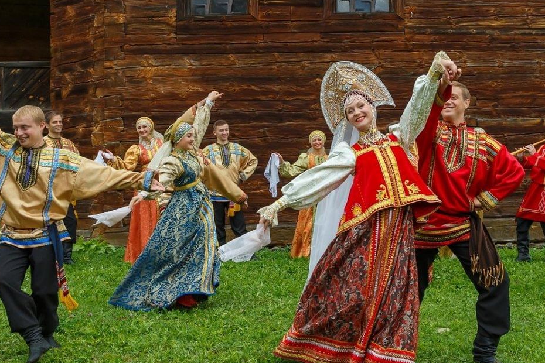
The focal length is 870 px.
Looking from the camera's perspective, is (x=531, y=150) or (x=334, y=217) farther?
(x=531, y=150)

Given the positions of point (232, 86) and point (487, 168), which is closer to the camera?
point (487, 168)

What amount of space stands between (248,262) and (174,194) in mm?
3066

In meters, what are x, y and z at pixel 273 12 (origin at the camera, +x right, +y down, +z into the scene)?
(0.02, -2.56, 13.03)

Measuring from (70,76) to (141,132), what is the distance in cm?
350

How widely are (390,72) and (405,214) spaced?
7.77 metres

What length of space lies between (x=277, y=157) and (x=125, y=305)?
4865 millimetres

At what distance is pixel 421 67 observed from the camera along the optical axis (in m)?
12.8

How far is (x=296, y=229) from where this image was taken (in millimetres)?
11890

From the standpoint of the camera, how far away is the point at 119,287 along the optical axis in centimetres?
819

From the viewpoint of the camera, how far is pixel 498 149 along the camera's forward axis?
577cm

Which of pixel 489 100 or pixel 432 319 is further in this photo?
pixel 489 100

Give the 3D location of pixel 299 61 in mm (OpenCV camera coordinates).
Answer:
(402, -1802, 13021)

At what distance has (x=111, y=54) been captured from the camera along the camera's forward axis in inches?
512

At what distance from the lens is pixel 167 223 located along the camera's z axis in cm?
812

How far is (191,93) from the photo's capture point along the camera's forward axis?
13.1m

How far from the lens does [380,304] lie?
5.21 metres

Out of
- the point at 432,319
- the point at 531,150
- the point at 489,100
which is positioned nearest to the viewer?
the point at 432,319

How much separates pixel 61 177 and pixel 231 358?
172cm

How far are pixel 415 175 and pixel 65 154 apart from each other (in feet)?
8.36

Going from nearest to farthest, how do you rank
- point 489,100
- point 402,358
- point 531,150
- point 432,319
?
point 402,358 → point 432,319 → point 531,150 → point 489,100

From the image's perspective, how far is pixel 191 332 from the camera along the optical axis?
6.91 m

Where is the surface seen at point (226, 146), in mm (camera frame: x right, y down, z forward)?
(-625, -488, 11934)
